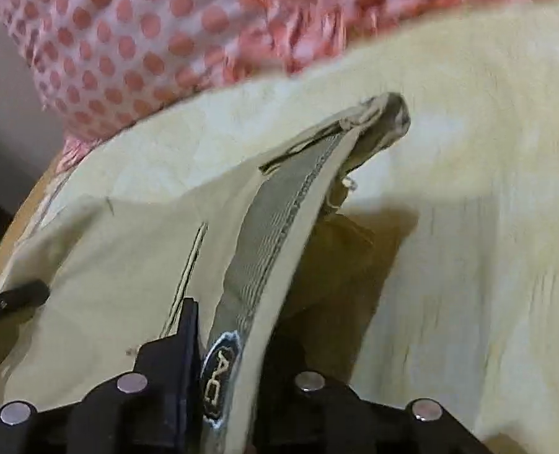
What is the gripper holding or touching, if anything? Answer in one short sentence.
The gripper is holding a piece of beige fabric with a darker strip along it.

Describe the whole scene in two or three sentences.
A black gripper at the bottom of the photo has pinched a beige piece of fabric, which is bunched up and has a greyish strip running along it. Beneath it is a pale, cream-coloured surface. Along the top is a pinkish cloth with a pattern of red dots.

Estimate the distance between the camera and the spot located at 219,376. Give it in centimetres. Return JSON.
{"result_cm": 8.3}

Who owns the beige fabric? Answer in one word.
Unknown

